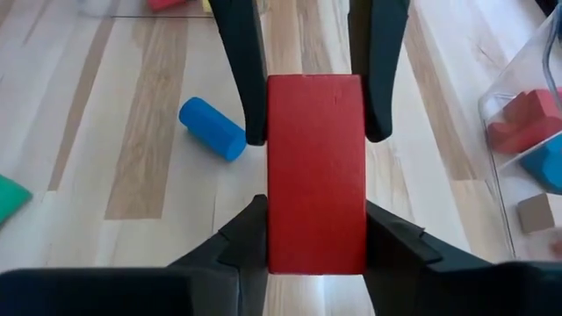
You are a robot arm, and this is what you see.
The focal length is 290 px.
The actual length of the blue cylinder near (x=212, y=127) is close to 6.7 cm.
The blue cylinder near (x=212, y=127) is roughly 3.2 cm across.
